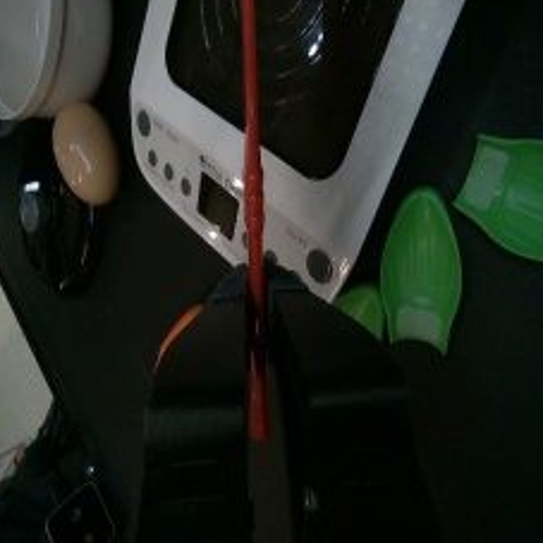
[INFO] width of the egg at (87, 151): 3.8 cm.
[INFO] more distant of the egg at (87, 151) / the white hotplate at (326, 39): The egg.
